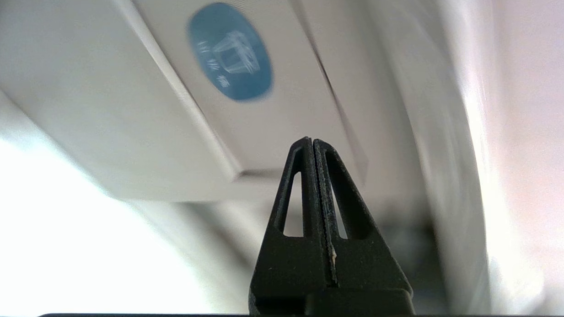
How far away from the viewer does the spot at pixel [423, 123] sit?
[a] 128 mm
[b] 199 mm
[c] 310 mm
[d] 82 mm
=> b
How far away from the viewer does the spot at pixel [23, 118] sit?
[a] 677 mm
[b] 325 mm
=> a
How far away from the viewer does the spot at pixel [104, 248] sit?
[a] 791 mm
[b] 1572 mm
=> a
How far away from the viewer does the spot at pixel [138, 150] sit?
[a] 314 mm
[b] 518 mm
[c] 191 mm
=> b
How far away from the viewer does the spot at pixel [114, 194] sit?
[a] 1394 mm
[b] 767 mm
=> b
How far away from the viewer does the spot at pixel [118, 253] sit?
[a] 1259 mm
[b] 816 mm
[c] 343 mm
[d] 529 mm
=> b
